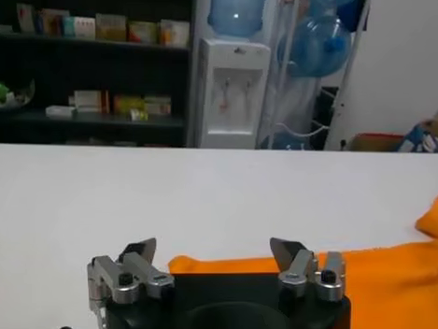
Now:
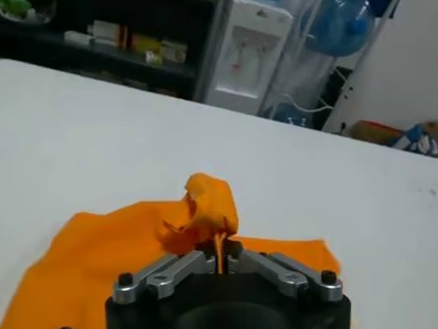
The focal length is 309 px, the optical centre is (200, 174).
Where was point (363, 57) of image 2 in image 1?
[347, 72]
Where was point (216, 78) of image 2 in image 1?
[206, 123]
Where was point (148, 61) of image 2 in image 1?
[134, 119]
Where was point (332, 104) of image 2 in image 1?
[328, 123]
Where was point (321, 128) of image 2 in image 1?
[322, 149]
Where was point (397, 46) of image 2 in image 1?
[374, 56]
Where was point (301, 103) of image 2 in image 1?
[295, 129]
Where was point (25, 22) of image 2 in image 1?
[5, 107]
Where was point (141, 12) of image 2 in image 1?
[119, 75]
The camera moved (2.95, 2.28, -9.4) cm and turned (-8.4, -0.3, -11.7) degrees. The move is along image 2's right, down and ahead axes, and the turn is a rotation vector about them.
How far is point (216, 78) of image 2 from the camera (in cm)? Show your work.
Match in image 1: (206, 123)
Lens distortion: small
Without the rotation = (206, 123) rotated by (8.4, 0.3, 11.7) degrees = (223, 78)
Parallax in x = 223 - 216 = 7 px, too small to triangulate
Depth by eye ≈ 155.4 cm
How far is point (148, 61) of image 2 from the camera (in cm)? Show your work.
Match in image 1: (134, 119)
Lens distortion: small
Without the rotation = (134, 119) rotated by (8.4, 0.3, 11.7) degrees = (151, 58)
Parallax in x = 151 - 148 = 3 px, too small to triangulate
Depth by eye ≈ 159.6 cm
